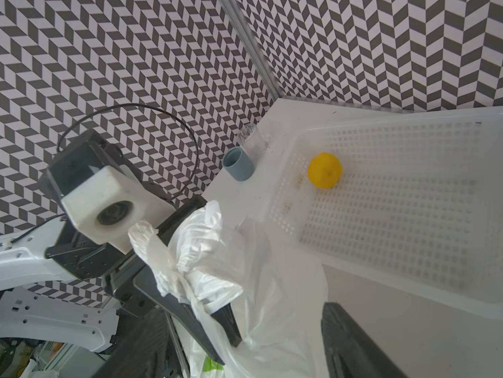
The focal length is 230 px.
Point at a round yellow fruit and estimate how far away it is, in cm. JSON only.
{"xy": [325, 169], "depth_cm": 48.0}
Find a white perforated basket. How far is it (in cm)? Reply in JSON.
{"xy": [416, 237], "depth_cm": 37.9}
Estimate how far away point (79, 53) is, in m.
0.521
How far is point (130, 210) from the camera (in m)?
0.136
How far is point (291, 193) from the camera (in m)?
0.498
